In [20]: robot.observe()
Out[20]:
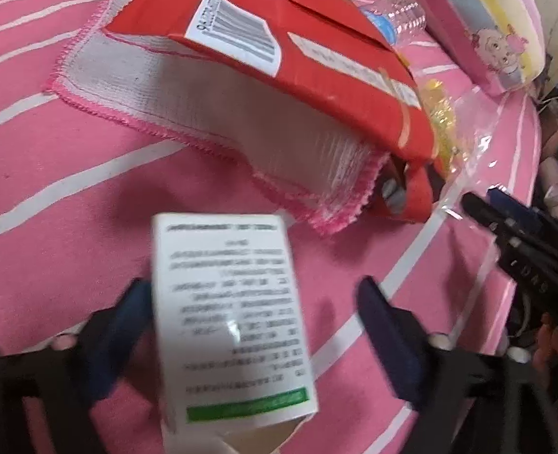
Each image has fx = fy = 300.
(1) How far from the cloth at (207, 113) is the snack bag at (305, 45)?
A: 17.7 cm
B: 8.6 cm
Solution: B: 8.6 cm
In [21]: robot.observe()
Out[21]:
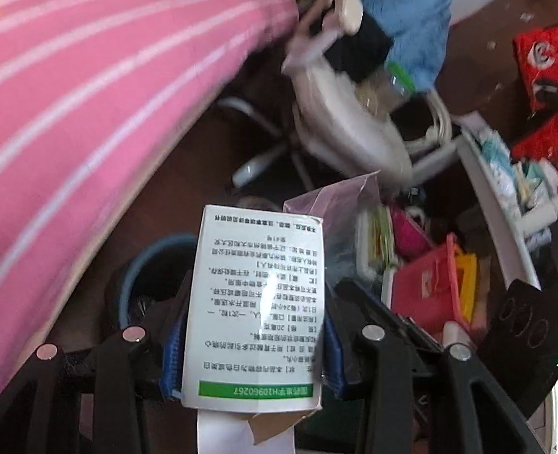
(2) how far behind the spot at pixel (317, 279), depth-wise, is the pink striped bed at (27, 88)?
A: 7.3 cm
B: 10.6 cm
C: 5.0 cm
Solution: A: 7.3 cm
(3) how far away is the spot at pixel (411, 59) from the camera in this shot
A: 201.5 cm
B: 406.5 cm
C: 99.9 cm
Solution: C: 99.9 cm
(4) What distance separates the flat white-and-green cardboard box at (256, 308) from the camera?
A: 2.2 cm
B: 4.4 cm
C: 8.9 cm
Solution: C: 8.9 cm
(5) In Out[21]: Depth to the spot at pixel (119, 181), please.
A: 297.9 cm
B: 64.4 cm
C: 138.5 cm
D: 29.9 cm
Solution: D: 29.9 cm
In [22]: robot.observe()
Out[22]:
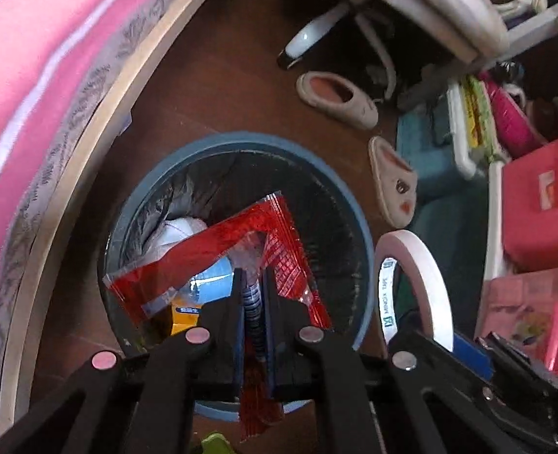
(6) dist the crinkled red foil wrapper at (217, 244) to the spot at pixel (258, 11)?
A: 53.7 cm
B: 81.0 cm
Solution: B: 81.0 cm
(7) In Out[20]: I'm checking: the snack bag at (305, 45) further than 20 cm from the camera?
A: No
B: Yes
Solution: A: No
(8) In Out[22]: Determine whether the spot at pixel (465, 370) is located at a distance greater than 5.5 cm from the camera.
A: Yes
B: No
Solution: A: Yes
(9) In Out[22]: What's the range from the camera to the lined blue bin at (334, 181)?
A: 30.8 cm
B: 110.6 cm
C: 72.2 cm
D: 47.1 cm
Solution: A: 30.8 cm
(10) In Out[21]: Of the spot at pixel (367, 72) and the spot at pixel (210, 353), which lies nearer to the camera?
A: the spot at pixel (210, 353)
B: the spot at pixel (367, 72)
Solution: A: the spot at pixel (210, 353)
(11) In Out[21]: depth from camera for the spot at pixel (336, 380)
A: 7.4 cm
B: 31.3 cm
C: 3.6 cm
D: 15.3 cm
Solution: A: 7.4 cm
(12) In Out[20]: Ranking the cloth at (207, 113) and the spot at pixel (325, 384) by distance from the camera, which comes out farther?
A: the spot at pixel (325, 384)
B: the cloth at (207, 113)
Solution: B: the cloth at (207, 113)
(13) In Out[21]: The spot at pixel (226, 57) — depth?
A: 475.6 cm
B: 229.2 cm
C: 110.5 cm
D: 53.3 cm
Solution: D: 53.3 cm
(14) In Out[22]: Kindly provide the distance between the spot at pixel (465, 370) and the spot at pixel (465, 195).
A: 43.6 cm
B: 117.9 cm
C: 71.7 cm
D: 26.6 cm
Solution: C: 71.7 cm
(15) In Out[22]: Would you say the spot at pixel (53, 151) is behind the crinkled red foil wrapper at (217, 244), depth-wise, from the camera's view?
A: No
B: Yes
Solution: B: Yes
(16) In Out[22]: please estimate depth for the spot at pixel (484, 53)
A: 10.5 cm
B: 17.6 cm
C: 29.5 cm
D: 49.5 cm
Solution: D: 49.5 cm
